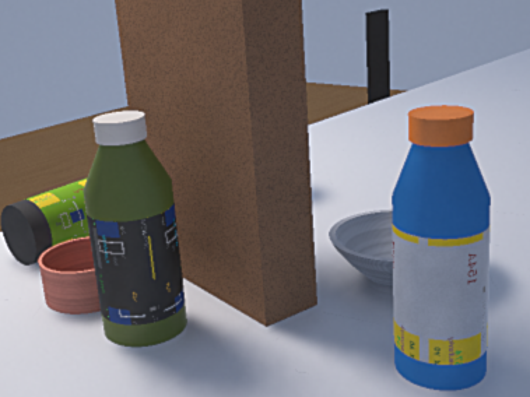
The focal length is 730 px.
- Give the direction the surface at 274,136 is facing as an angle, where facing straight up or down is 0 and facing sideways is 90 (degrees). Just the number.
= 90
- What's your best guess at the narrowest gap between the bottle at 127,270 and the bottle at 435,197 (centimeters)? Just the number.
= 12.8
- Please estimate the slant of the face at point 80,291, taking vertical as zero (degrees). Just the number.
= 0
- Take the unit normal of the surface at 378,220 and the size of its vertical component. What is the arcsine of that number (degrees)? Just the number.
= 34
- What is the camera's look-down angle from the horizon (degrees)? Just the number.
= 19
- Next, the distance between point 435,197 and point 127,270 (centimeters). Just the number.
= 17.8
